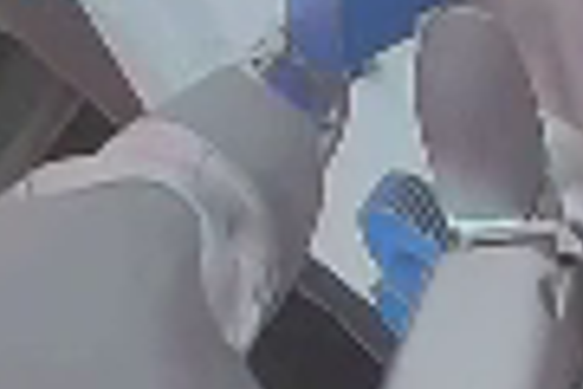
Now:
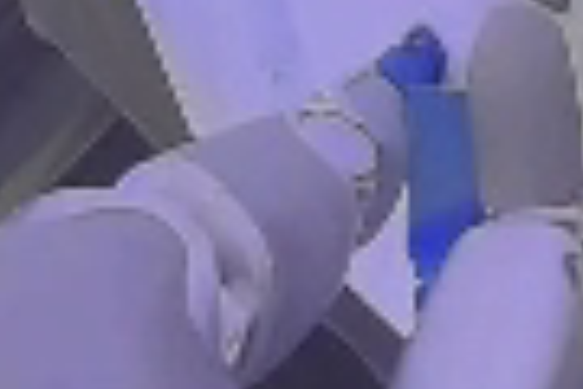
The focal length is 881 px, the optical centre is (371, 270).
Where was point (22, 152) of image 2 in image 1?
[7, 143]
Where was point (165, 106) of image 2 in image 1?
[122, 92]
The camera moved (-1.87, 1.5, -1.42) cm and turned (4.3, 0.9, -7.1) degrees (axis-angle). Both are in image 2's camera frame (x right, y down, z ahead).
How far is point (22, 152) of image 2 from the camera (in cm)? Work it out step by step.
Same point in image 1: (7, 143)
Lens distortion: too large to triangulate
Estimated depth ≈ 110.6 cm
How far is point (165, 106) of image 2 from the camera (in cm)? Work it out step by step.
Same point in image 1: (122, 92)
Lens distortion: too large to triangulate
Estimated depth ≈ 48.1 cm
